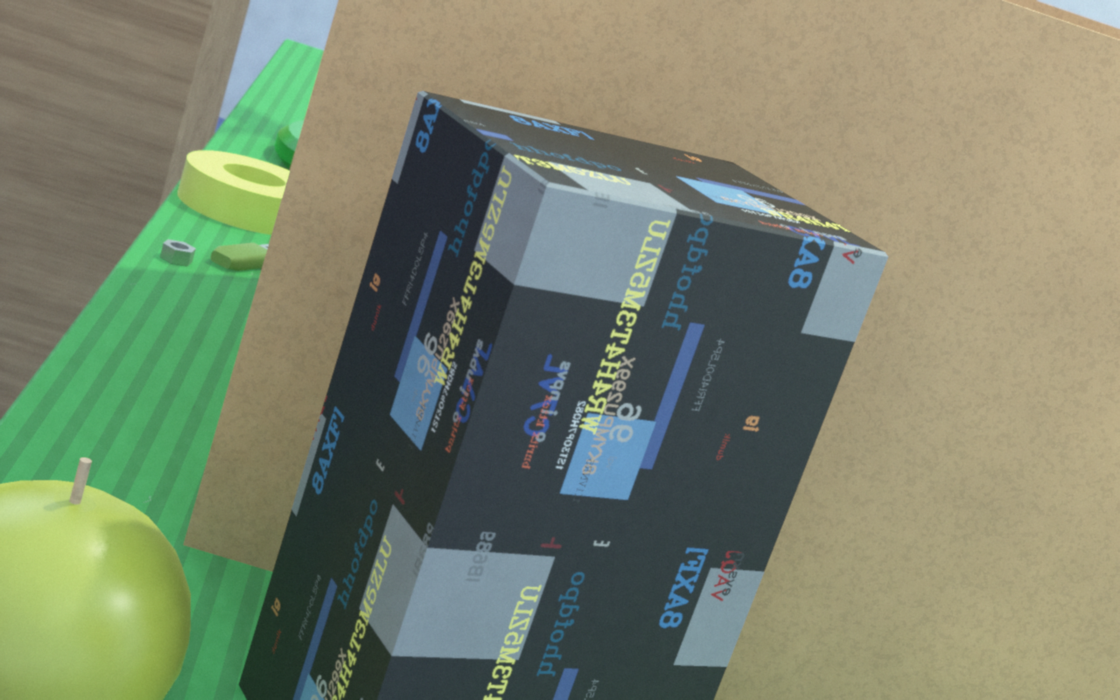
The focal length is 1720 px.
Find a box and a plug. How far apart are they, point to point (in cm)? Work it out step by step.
Box: pixel (557, 421), depth ≈ 36.7 cm
Plug: pixel (240, 256), depth ≈ 76.4 cm
Offset across the image ≈ 15.2 cm
Depth offset = 76.4 - 36.7 = 39.7 cm
Distance = √(offset across the image² + depth offset²) = √(15.2² + 39.7²) = 42.5 cm
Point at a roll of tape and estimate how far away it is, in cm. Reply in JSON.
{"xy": [234, 189], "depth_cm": 82.6}
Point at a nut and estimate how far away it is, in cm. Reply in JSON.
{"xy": [178, 253], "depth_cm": 74.6}
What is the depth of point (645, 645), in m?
0.406
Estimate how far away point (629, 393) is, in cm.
37.3
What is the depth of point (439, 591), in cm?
37.2
